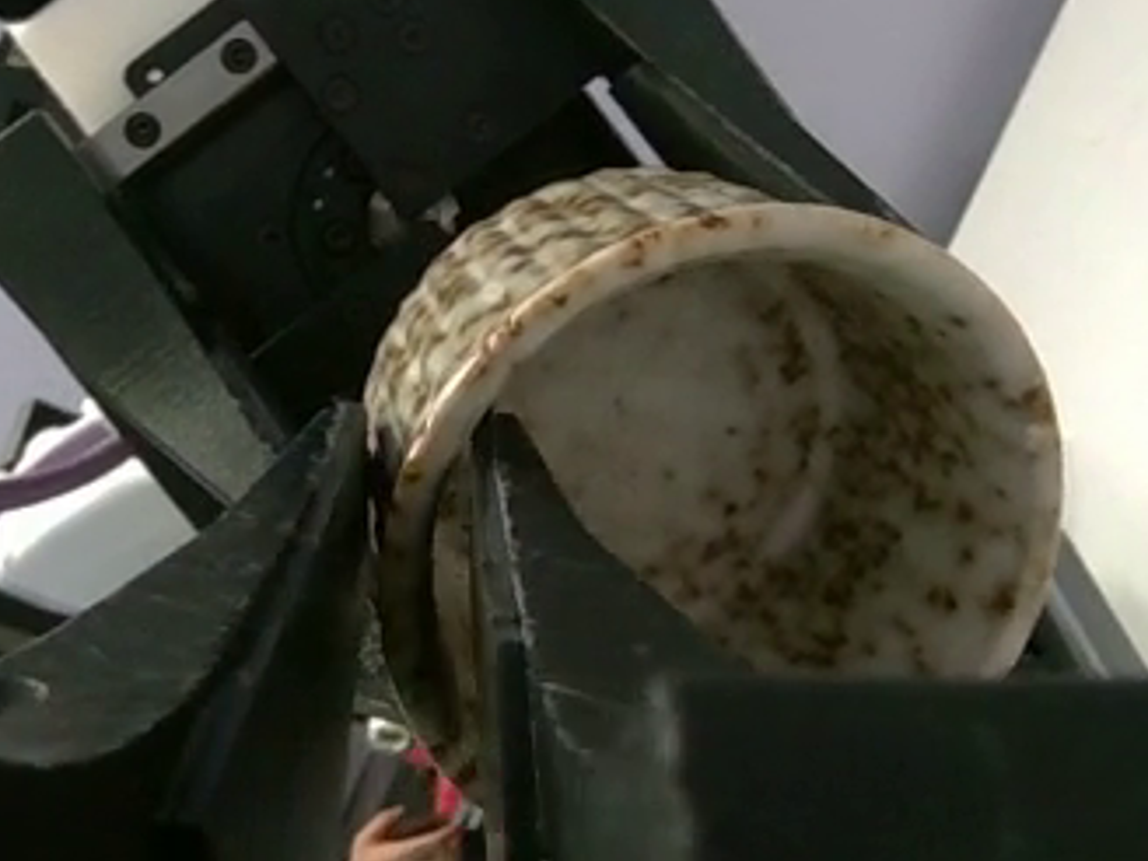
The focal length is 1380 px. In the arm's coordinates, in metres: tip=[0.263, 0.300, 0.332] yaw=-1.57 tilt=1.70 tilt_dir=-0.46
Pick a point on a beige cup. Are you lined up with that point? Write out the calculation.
Beige cup: pixel (778, 397)
Spot straight below the gripper: (972, 577)
Offset right in the picture ≈ 0.006 m, after correcting for the viewing angle (in raw pixels, the point is left of the landing spot)
Offset up in the picture ≈ 0.023 m
Picture right, in the arm's axes = (cos(yaw), sin(yaw)) = (cos(-1.57), sin(-1.57)) = (0.001, -1.000)
Picture up, in the arm's axes = (-sin(yaw), cos(yaw)) = (1.000, 0.001)
Move = offset right × picture right + offset up × picture up = 0.006 × (0.001, -1.000) + 0.023 × (1.000, 0.001) = (0.023, -0.006) m
Goal = tip + move = (0.263, 0.300) + (0.023, -0.006) = (0.286, 0.294) m
Distance to move = √(0.023² + (-0.006)²) = 0.024 m
Lined up (within 0.02 m)? 0.024 ≥ 0.02, so no
